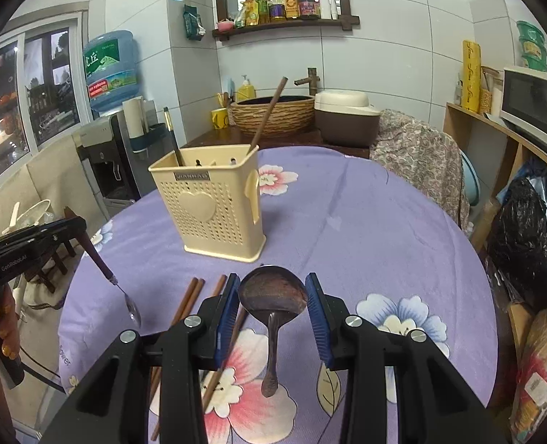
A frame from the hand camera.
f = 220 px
[request] The point at (118, 259) — depth? In inches, please. A rough figure will do.
[reply] 14
[request] Estimate, in the real 3D scene, the distance from the large spoon at (272, 297) to the point at (304, 366). In inches, please. A rough figure will do.
[reply] 6
[request] How far is the large spoon at (272, 297) from where the picture was taken? In inches, please. A rough figure will do.
[reply] 5
[request] How far is the point at (189, 163) from where the picture was taken? In inches, please. A rough figure will do.
[reply] 13
[request] In this picture, how far from the camera is the point at (121, 309)? In inches, please. A rough figure will do.
[reply] 10
[request] Along the viewing direction, how far away is the point at (222, 168)? In inches, please. A rough figure will do.
[reply] 9
[request] How far away from the viewer does the point at (304, 366) sit? In inches, please. A rough figure will do.
[reply] 8
